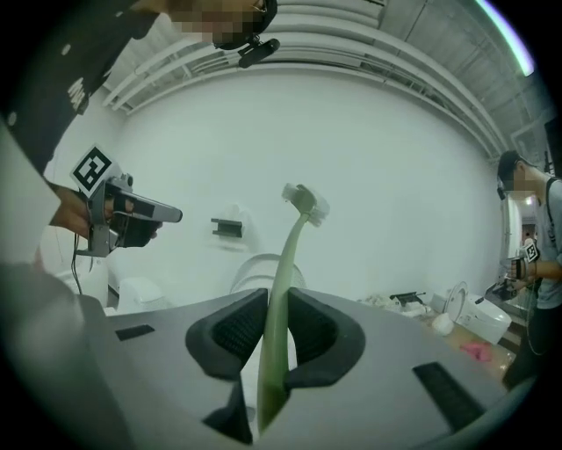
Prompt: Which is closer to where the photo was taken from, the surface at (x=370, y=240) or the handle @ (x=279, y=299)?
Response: the handle @ (x=279, y=299)

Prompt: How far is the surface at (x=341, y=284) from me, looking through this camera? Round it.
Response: 71cm

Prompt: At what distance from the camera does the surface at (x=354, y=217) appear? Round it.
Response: 73cm

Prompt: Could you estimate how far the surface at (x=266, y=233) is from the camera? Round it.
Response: 75cm

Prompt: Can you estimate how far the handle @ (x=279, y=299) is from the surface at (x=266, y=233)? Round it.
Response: 65cm

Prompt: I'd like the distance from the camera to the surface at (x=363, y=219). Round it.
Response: 73cm

